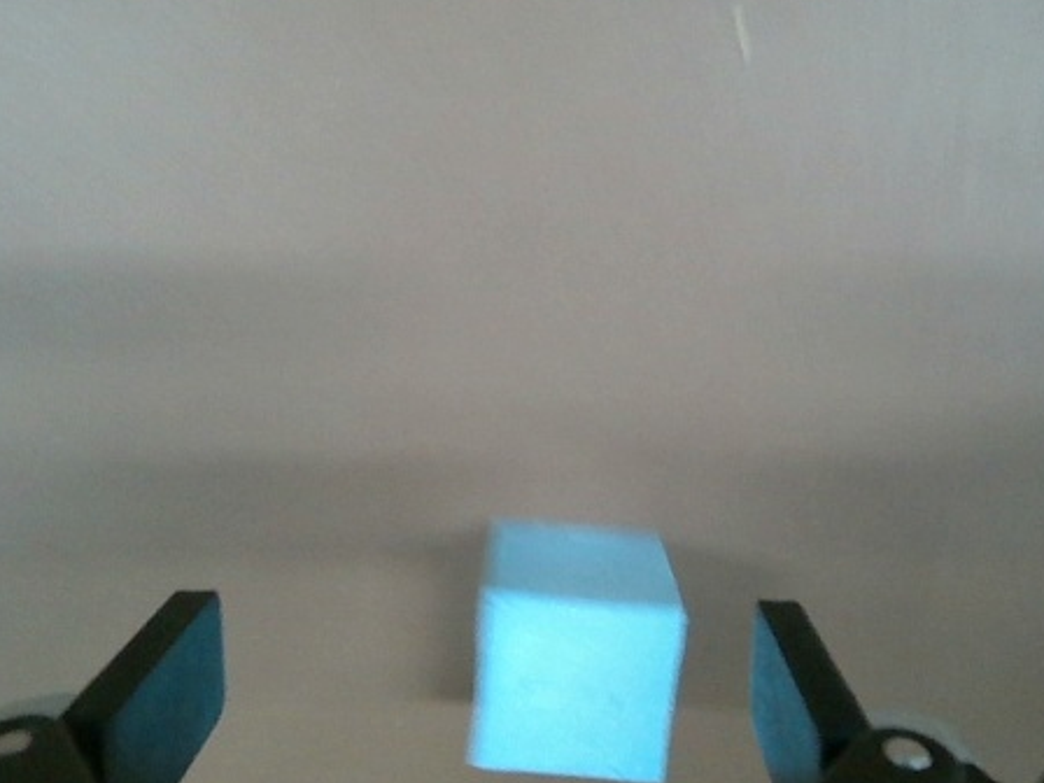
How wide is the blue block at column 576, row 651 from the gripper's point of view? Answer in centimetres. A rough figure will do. Roughly 6 centimetres
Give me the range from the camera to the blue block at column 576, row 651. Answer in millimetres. Roughly 275 millimetres
